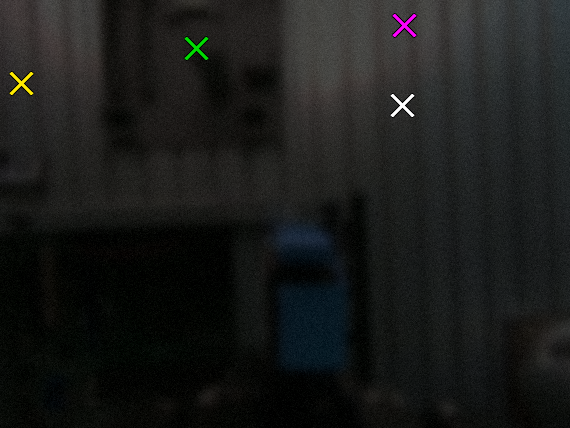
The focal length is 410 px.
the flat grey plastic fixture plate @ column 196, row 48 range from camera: 0.324 meters
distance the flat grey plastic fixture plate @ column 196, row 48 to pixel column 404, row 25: 0.277 meters
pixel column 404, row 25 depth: 0.481 meters
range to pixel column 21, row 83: 0.454 meters
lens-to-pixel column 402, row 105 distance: 0.484 meters
